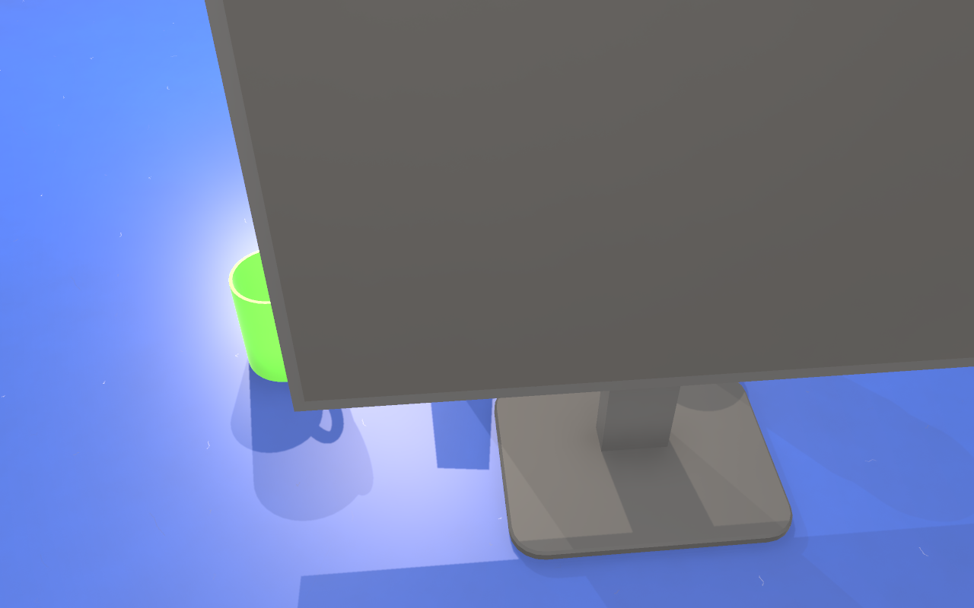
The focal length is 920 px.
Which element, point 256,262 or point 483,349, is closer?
point 483,349

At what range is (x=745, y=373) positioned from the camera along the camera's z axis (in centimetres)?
68.7

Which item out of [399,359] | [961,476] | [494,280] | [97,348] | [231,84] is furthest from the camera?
[97,348]

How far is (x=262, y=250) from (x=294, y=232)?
2.5 cm

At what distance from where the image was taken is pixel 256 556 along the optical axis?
691mm

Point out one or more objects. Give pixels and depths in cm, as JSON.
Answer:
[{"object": "monitor", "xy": [608, 228], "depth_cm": 57.9}]

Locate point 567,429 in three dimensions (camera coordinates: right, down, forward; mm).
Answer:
(67, 105, 769)

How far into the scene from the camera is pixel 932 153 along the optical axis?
1.842ft

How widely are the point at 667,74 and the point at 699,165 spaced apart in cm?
6.8

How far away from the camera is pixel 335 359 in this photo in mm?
638

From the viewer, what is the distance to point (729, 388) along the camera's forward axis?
80.2 cm

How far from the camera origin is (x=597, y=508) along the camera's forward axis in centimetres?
71.1

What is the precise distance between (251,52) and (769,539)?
0.51 m

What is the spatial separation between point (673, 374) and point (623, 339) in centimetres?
5.8

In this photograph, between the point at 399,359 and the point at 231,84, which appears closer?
the point at 231,84

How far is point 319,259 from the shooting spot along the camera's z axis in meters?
0.58

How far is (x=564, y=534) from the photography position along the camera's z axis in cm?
69.4

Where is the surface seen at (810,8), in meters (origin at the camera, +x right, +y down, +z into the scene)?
(0.171, -0.157, 0.489)
